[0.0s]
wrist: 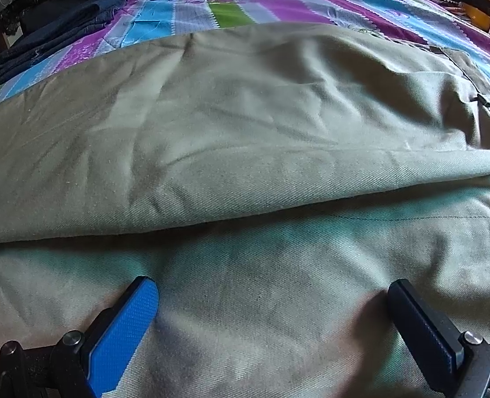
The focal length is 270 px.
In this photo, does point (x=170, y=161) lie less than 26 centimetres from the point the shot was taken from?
Yes
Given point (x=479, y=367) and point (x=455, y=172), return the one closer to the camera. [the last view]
Point (x=479, y=367)
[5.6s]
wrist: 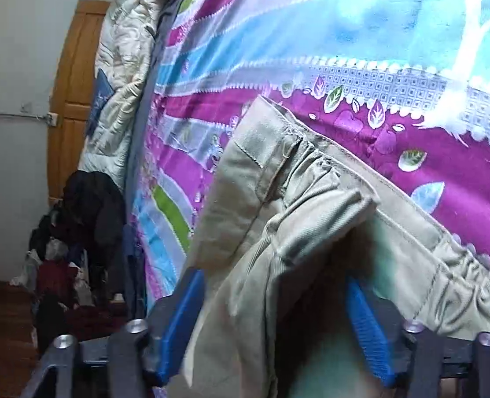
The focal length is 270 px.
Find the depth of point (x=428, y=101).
Roughly 10.3 centimetres
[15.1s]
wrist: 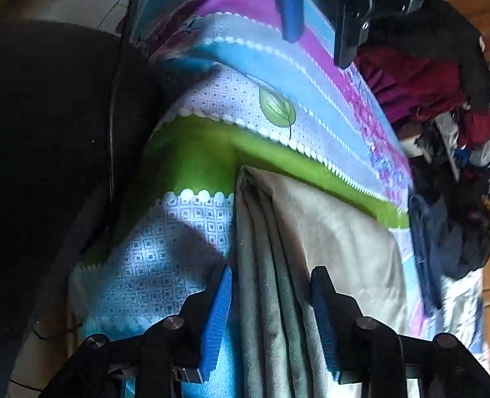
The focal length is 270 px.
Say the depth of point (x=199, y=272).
Roughly 13.3 centimetres
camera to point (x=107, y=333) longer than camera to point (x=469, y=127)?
No
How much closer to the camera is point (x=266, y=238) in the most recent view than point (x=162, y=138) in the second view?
48.0 centimetres
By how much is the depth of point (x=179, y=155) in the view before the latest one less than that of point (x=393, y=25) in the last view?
32.7 centimetres
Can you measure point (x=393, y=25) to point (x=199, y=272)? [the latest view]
Roughly 116.0 centimetres
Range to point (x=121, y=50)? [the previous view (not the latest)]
Roughly 111.1 centimetres
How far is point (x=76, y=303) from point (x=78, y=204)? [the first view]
Roughly 4.7 centimetres
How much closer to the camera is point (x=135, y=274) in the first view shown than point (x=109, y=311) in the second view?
128.7 centimetres
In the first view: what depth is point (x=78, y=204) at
Roughly 11.3 centimetres
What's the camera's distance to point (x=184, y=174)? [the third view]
Roughly 14.2 centimetres
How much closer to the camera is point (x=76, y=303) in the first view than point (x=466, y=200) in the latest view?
97.4 centimetres
